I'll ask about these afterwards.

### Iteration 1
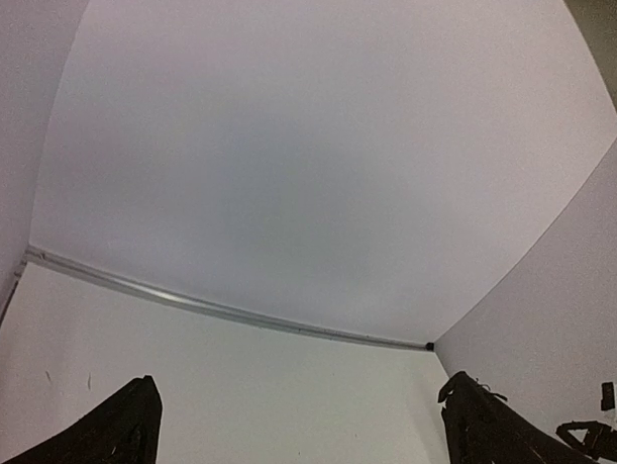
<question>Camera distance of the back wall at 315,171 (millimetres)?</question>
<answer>559 mm</answer>
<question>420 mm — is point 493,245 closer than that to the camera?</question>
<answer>no</answer>
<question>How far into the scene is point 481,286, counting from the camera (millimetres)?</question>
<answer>921 mm</answer>
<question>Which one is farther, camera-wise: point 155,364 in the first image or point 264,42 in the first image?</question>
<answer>point 155,364 in the first image</answer>
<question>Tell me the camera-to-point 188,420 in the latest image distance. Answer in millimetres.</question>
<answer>437 mm</answer>

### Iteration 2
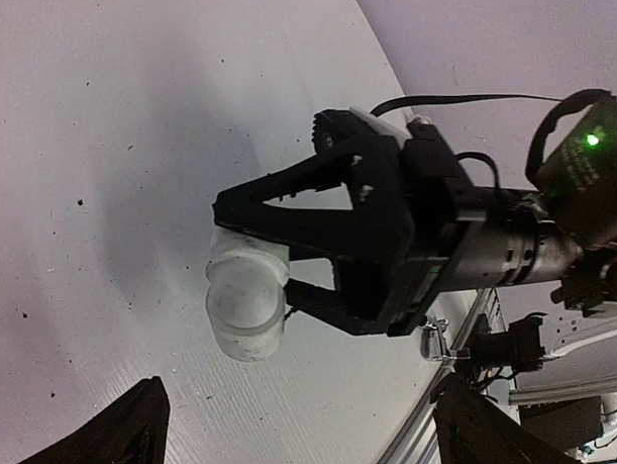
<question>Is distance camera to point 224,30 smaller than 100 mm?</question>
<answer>no</answer>
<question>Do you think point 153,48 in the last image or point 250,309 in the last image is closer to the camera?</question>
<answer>point 250,309 in the last image</answer>
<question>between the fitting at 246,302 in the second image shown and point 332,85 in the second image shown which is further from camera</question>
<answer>point 332,85 in the second image shown</answer>

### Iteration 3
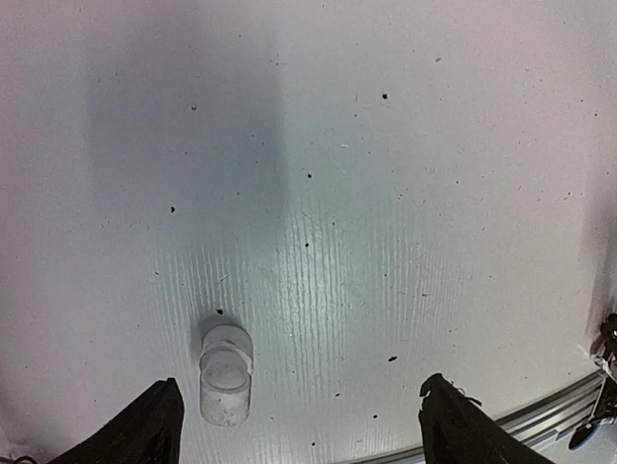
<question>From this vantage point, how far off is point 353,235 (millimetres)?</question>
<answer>242 mm</answer>
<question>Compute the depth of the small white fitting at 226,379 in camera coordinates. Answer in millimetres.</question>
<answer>194 mm</answer>
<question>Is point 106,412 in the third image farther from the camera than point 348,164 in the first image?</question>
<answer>no</answer>
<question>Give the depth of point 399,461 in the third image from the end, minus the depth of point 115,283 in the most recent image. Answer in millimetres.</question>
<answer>359 mm</answer>
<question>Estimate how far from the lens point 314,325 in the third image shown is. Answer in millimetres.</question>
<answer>252 mm</answer>
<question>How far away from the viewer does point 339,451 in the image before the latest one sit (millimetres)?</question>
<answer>283 mm</answer>
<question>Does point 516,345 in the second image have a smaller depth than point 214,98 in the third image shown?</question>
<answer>no</answer>
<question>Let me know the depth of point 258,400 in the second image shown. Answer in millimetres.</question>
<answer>241 mm</answer>
